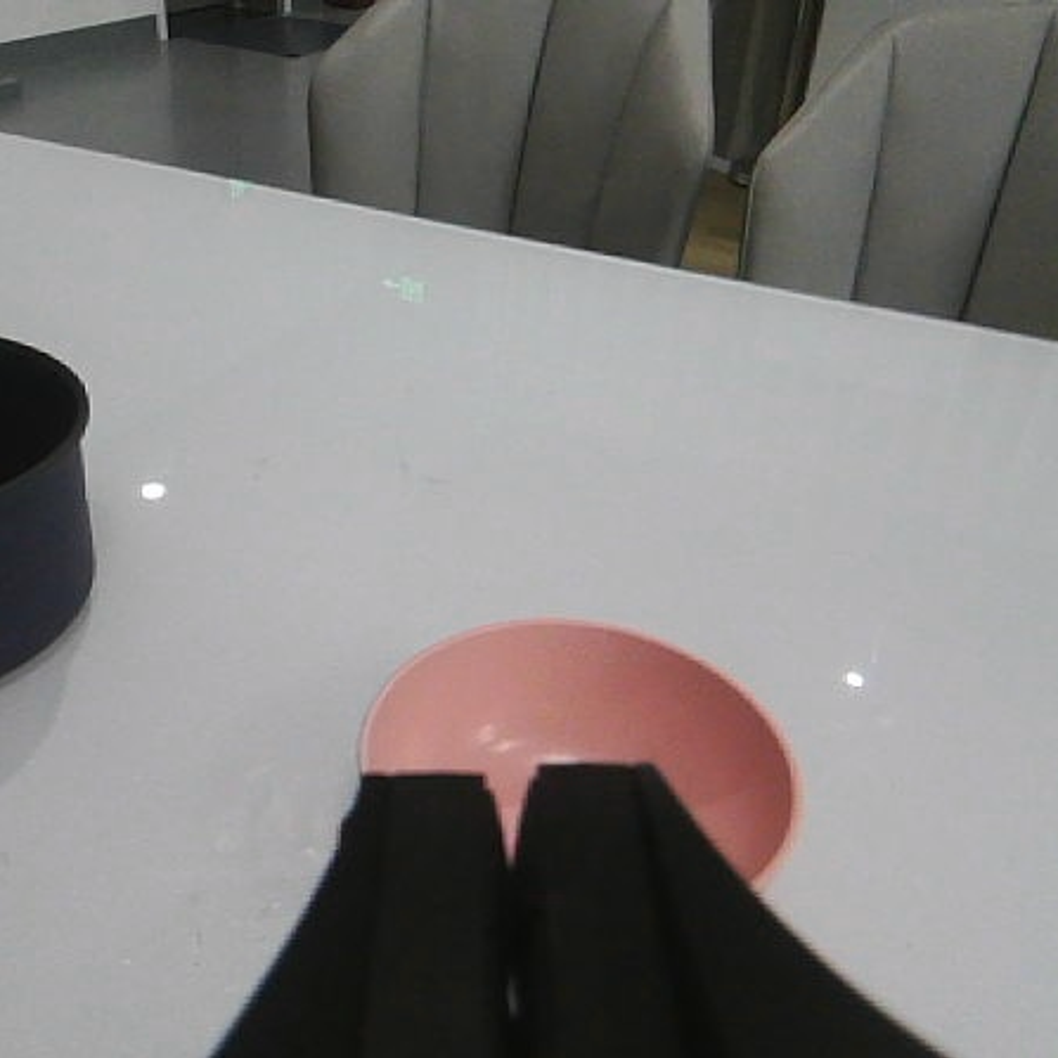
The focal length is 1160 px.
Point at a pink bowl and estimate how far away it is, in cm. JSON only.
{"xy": [502, 699], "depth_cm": 40.7}
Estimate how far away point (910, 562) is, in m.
0.566
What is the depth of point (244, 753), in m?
0.423
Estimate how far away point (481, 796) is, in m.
0.100
